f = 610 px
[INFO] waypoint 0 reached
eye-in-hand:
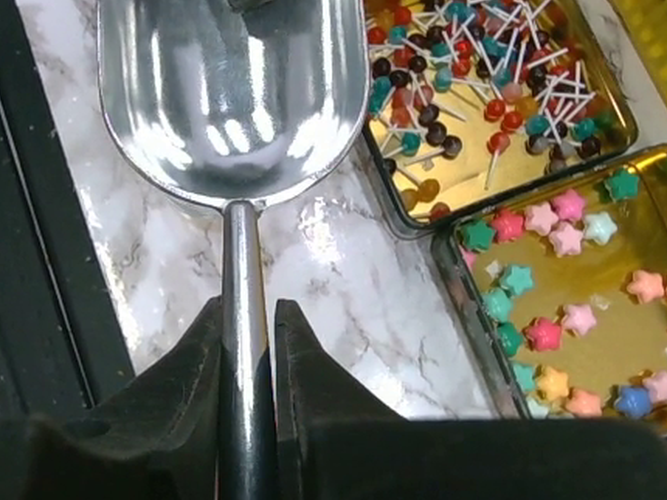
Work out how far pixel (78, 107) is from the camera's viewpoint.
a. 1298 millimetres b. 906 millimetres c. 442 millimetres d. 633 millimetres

c

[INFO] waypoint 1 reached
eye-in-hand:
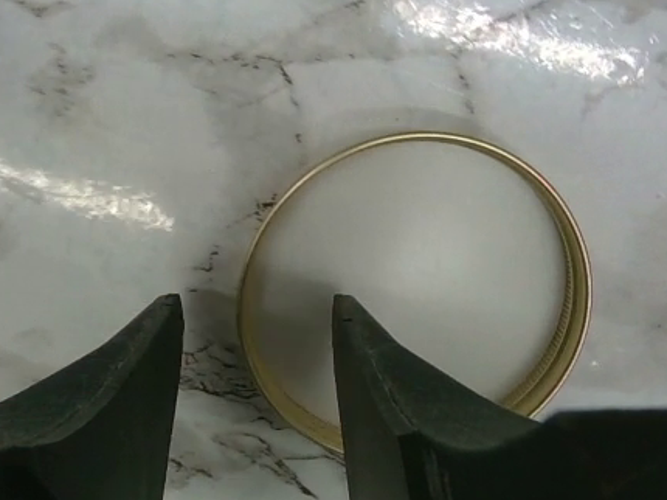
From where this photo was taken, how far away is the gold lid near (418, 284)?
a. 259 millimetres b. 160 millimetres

b

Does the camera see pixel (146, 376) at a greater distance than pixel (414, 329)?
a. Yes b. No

b

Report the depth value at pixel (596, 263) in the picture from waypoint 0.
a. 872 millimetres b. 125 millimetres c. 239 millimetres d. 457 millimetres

d

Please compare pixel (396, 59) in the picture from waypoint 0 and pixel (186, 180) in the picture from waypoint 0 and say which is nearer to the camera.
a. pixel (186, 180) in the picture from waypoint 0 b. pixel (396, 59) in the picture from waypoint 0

a

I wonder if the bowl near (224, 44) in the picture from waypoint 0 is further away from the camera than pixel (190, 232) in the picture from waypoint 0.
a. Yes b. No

b

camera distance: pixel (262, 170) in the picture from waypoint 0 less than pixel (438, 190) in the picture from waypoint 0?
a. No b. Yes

b

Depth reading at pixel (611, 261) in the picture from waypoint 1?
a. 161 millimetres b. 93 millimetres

a

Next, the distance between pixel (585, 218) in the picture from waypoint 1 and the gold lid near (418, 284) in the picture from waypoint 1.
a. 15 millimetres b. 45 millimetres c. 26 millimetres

b

